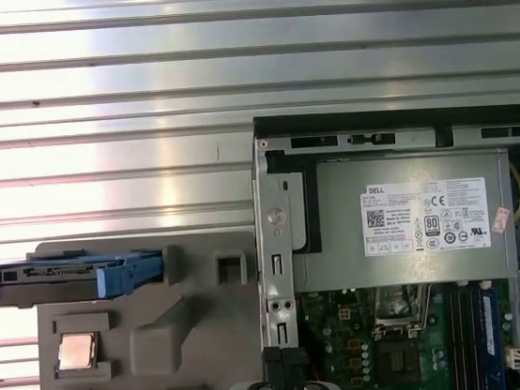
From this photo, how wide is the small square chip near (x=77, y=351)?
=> 35mm
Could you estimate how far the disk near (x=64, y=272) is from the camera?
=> 221mm
